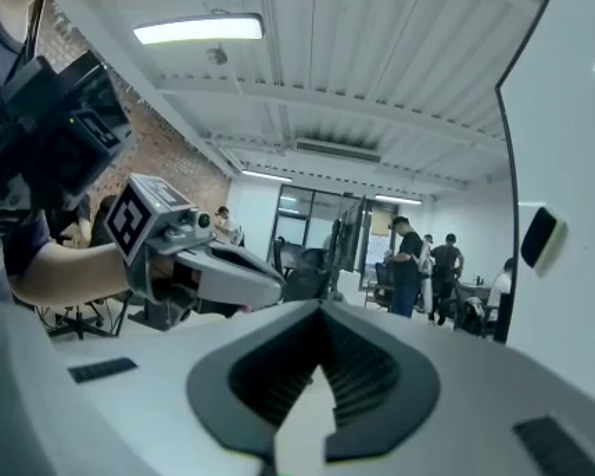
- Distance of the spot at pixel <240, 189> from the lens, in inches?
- 186.0 in
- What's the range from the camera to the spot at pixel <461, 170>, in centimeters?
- 320.4 cm
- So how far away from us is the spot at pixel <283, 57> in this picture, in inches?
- 64.6 in
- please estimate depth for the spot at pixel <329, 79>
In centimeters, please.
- 186.2 cm
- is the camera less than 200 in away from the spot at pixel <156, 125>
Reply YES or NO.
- YES
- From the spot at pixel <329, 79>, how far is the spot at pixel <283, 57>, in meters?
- 0.565 m
